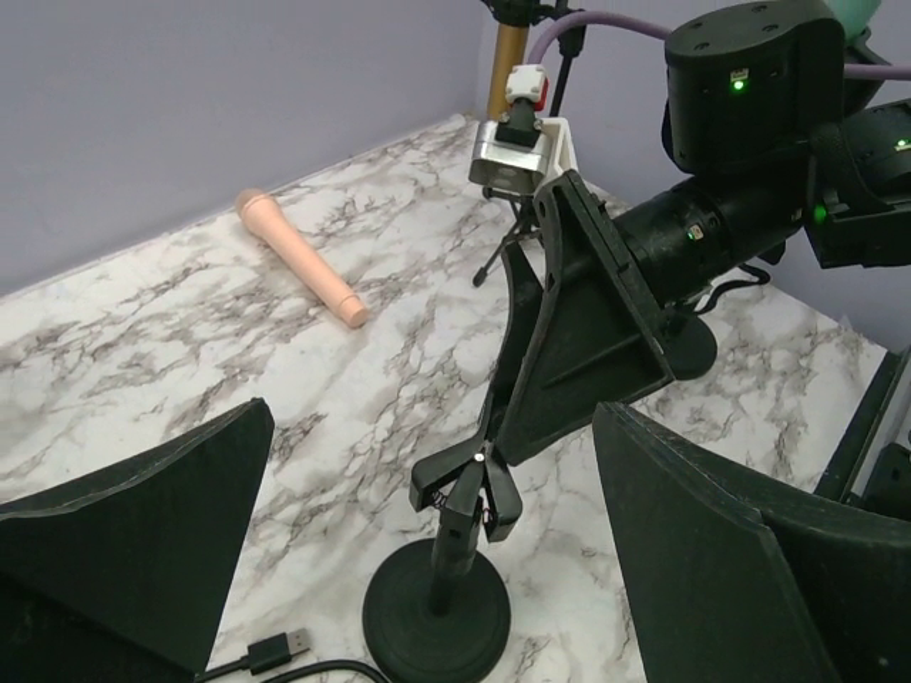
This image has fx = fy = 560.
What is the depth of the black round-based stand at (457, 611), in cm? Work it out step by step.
Physical size: about 10.8 cm
Edges: (363, 611), (510, 611)
Size in pixels = 510 - 363 = 147 px
Distance from the camera = focal length * physical size / size in pixels = 560 * 10.8 / 147 = 41.1 cm
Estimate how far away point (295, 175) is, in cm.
76.9
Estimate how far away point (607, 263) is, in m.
0.237
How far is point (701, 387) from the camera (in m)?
0.600
